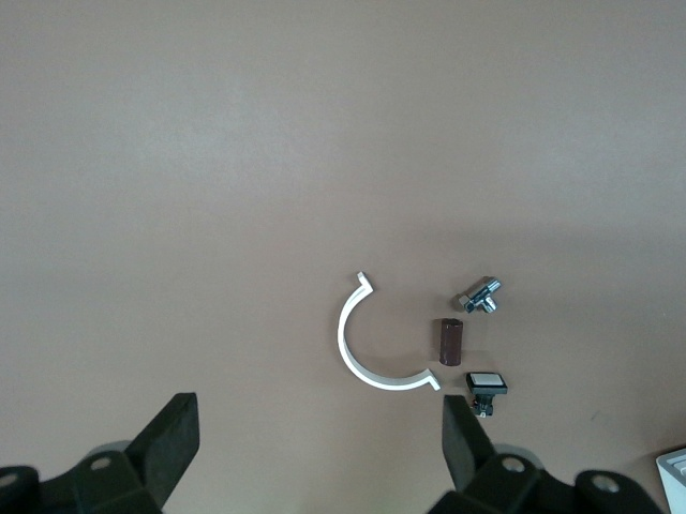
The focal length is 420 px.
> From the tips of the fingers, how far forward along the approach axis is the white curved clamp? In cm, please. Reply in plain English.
The white curved clamp: 41.9 centimetres.
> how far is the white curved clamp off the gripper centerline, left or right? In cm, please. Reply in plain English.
Best guess: 6.4 centimetres right.
